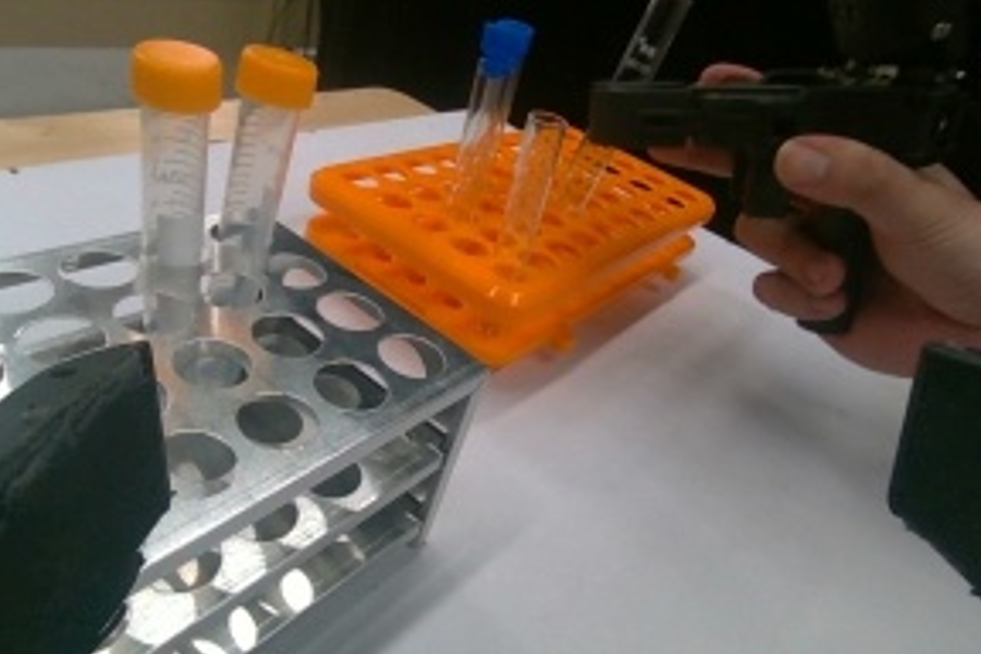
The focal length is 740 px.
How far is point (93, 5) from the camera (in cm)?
150.5
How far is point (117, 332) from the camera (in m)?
0.175
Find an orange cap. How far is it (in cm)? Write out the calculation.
Location: (175, 66)
Edge pixels: (134, 76), (219, 76)
Size in the image = 219 - 134 = 85 px
True size ≈ 1.9 cm
Distance from the camera = focal length × true size / size in the image = 740 × 1.9 / 85 = 16.5 cm
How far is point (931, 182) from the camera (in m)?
0.278
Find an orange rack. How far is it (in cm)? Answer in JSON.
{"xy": [505, 308], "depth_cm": 29.9}
